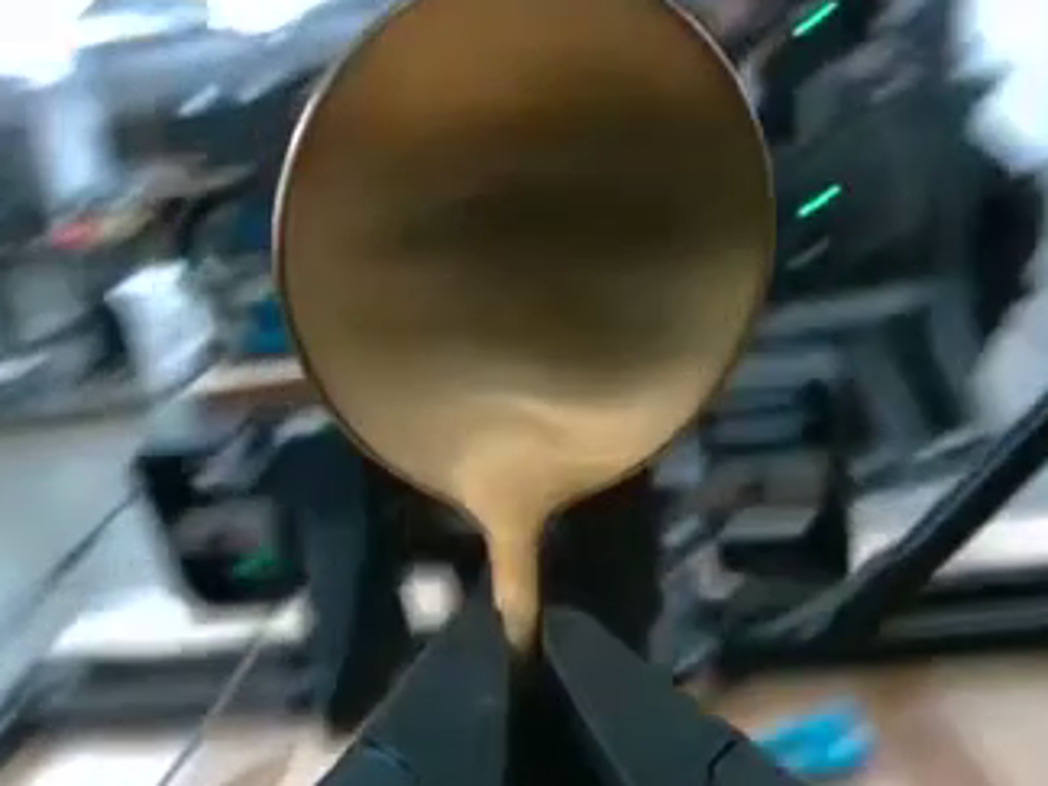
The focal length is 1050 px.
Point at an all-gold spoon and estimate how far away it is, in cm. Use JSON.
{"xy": [519, 211], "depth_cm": 11.3}
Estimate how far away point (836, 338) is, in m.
1.731
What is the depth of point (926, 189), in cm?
171.3
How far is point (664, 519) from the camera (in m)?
0.250
